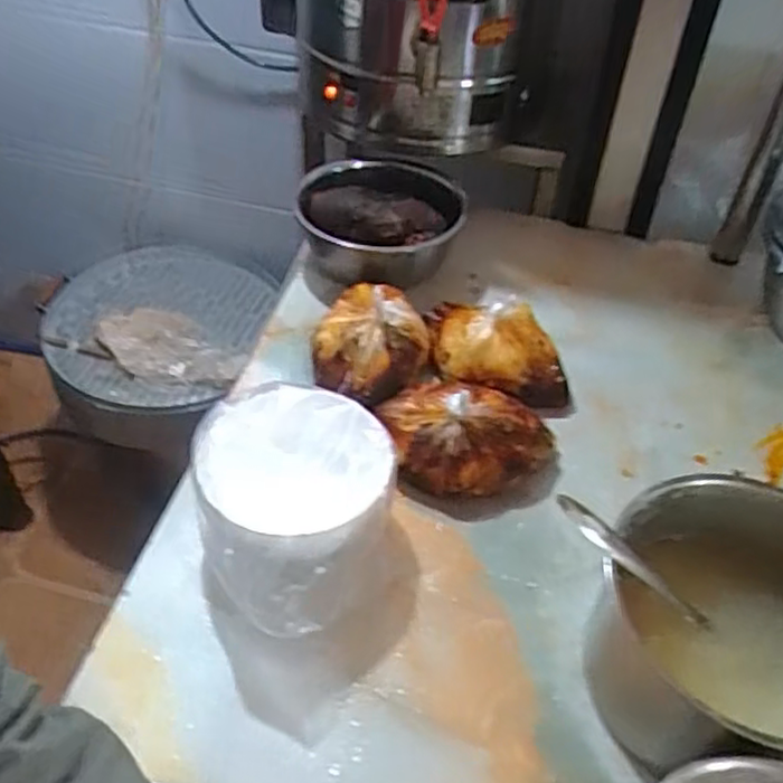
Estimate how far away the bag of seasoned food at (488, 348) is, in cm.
81.2
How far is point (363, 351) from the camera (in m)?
0.774
